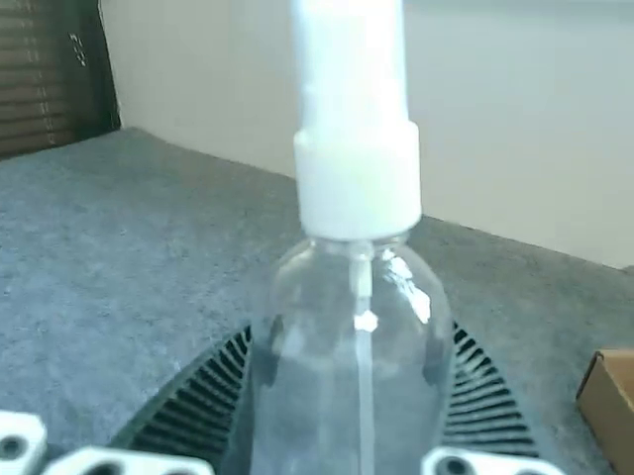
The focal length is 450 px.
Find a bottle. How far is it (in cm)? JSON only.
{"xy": [353, 335], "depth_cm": 10.6}
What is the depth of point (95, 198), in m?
0.49
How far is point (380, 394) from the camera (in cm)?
10.8
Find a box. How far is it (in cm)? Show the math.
Position in the image: (610, 395)
Edge pixels: (605, 349), (605, 454)
Apparent size = 454 - 349 = 105 px
True size: about 5.6 cm
Depth = focal length * true size / apparent size = 450 * 5.6 / 105 = 24.0 cm
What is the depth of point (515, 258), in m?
0.42
